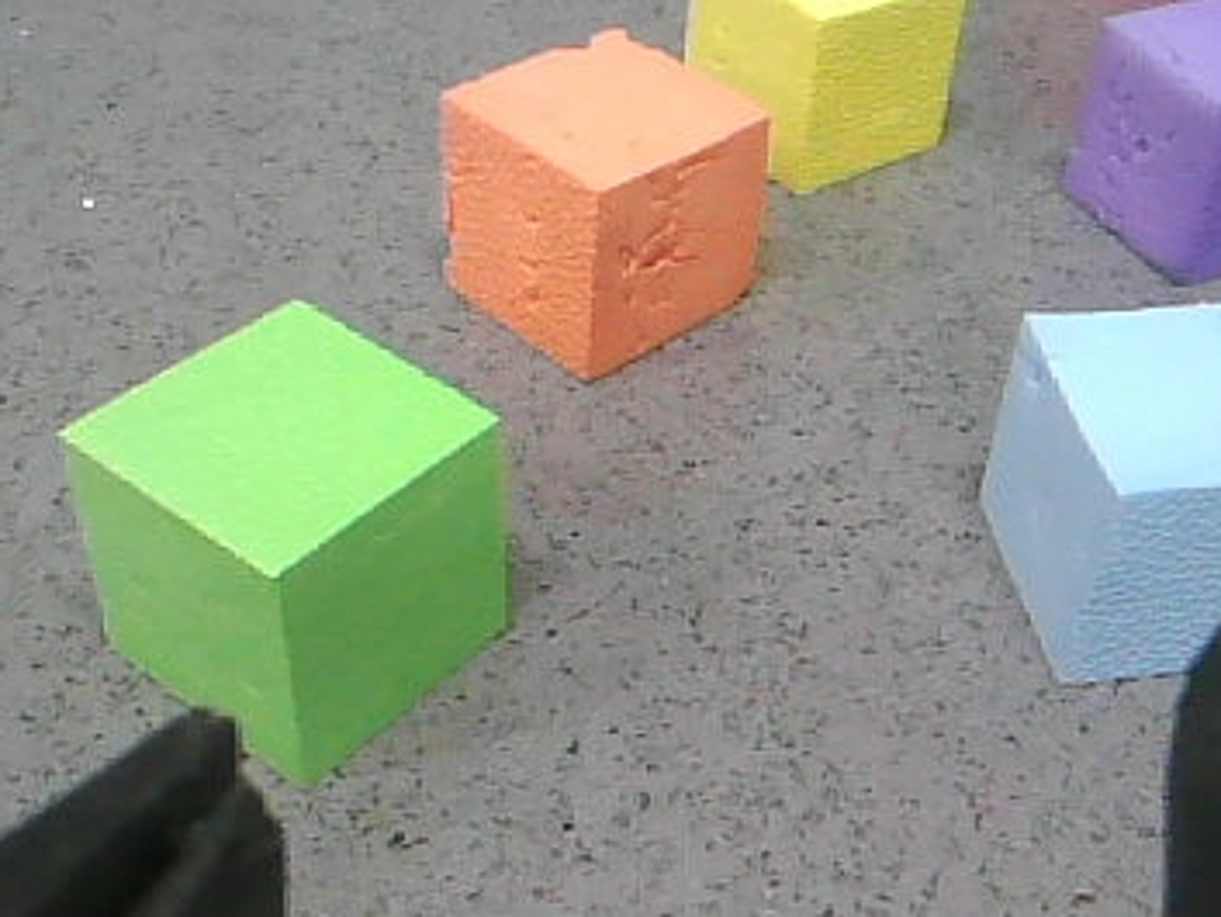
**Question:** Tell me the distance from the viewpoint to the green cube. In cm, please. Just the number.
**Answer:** 32.1

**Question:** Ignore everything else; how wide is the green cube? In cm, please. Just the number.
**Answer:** 8.9

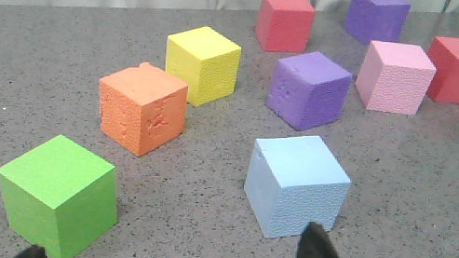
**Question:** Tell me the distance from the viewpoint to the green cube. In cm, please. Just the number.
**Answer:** 32.1

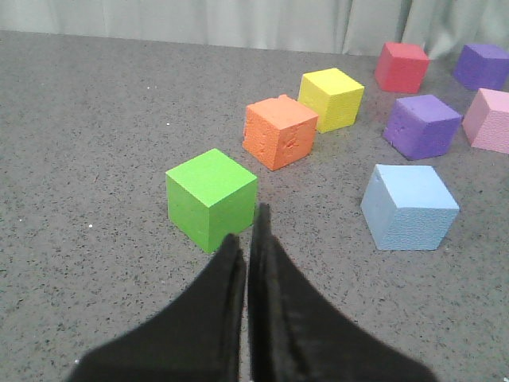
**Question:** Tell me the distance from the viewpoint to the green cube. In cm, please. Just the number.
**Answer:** 33.7

